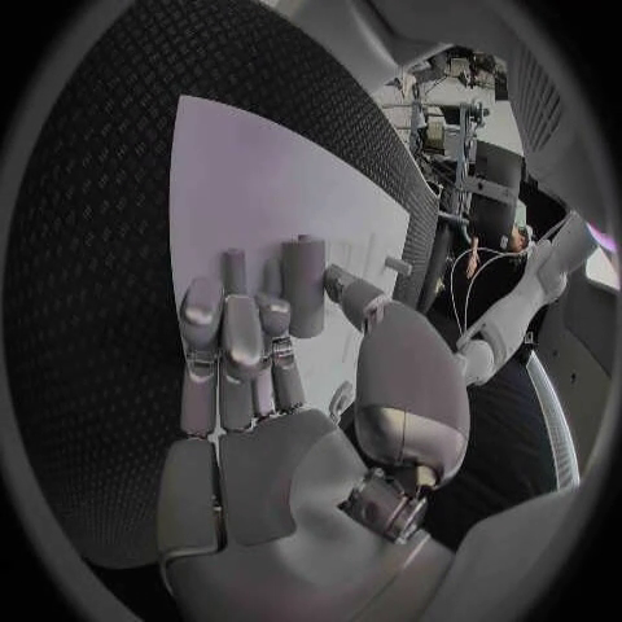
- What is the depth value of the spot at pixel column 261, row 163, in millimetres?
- About 103 millimetres.
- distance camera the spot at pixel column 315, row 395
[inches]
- Around 10.3 inches.
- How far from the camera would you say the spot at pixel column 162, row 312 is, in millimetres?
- It's about 92 millimetres away.
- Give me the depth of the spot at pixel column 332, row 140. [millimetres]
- Its depth is about 134 millimetres.
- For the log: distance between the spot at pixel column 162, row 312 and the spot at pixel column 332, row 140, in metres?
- About 0.182 metres.
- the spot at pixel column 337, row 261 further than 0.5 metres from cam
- No
